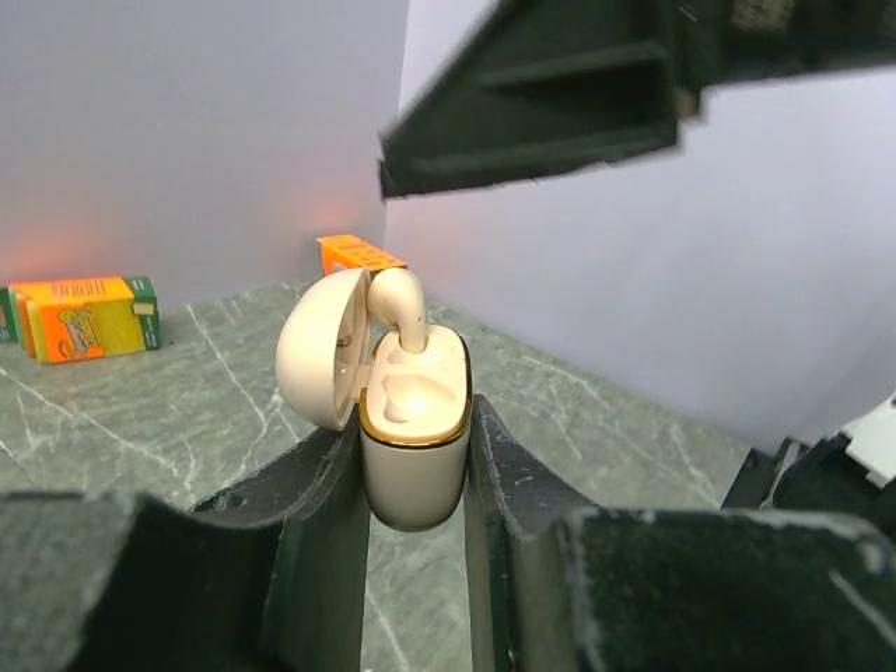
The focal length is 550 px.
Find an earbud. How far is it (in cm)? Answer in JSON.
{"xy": [396, 301], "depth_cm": 13.3}
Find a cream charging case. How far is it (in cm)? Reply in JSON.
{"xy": [412, 398], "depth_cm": 11.7}
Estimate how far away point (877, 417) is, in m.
0.371
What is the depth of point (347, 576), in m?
0.098
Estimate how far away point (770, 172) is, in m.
0.609
